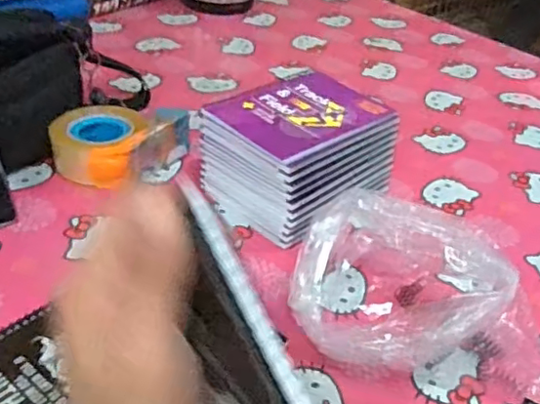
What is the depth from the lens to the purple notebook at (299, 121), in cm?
73.7
